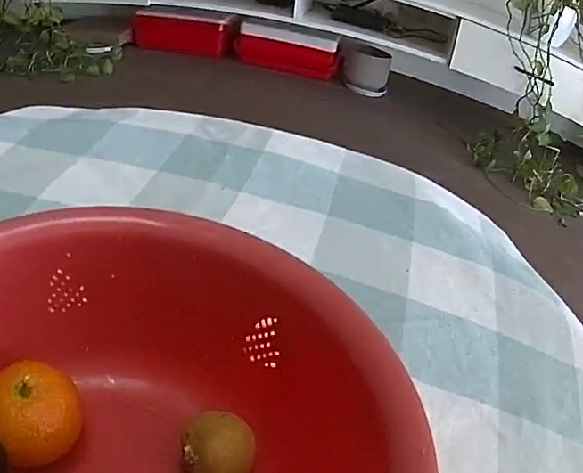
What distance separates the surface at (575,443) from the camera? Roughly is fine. Estimated at 23 cm.
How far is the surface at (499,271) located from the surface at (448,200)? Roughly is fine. Around 8 cm, point to point.
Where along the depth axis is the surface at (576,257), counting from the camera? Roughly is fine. It's 141 cm away.
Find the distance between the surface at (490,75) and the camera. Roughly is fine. Looks like 163 cm.
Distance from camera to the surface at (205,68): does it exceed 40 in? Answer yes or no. yes
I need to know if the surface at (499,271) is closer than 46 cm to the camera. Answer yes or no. yes
